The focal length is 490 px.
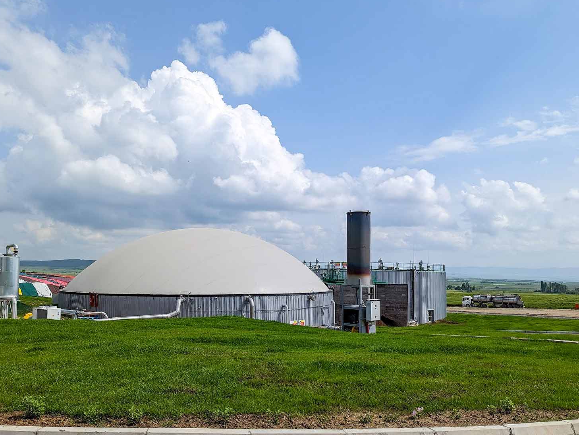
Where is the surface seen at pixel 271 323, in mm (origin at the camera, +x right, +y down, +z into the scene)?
(-984, 5649, 25861)

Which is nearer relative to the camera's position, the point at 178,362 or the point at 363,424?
the point at 363,424

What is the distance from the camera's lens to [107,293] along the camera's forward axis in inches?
1293

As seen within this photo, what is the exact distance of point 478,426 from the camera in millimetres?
8717

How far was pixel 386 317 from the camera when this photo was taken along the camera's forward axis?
167ft

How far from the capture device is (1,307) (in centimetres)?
3227

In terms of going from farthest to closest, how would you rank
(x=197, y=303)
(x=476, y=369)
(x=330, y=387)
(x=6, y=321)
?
(x=197, y=303) → (x=6, y=321) → (x=476, y=369) → (x=330, y=387)

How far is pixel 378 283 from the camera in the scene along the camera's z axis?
5253cm

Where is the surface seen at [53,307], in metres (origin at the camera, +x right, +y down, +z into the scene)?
(-13.91, 5.30, 28.57)

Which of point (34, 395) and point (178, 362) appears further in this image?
point (178, 362)

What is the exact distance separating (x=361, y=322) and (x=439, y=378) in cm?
3169

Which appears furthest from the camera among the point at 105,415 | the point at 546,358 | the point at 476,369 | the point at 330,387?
the point at 546,358

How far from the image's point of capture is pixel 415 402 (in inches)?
380

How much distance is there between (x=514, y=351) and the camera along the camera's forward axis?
16.8 meters

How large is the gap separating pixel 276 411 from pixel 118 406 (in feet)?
9.47

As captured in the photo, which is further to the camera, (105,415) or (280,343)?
(280,343)

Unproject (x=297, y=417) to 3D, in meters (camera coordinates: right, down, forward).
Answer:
(0.14, 3.60, 8.74)

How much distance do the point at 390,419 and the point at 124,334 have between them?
11771mm

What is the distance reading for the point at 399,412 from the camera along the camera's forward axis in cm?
917

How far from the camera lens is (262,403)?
364 inches

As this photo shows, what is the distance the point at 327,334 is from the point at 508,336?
12.0 m

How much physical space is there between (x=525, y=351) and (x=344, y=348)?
634 centimetres

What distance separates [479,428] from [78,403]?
23.7ft
